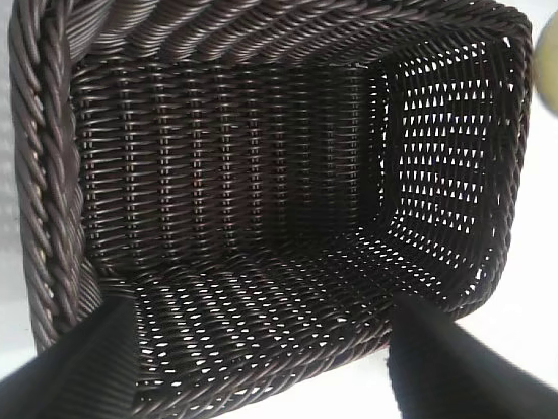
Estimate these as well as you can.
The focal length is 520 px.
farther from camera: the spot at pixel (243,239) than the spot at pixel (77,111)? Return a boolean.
True
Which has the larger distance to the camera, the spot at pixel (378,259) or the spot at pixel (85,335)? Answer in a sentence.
That would be the spot at pixel (378,259).
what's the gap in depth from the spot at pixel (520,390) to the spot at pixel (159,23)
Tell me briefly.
About 142 mm further away.
